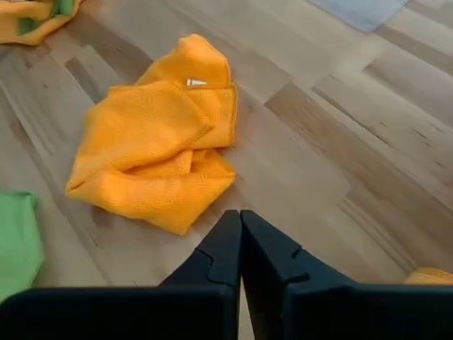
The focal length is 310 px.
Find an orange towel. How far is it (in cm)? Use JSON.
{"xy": [152, 174], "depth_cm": 28.6}
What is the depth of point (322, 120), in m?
0.290
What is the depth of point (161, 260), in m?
0.277
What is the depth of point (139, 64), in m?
0.376
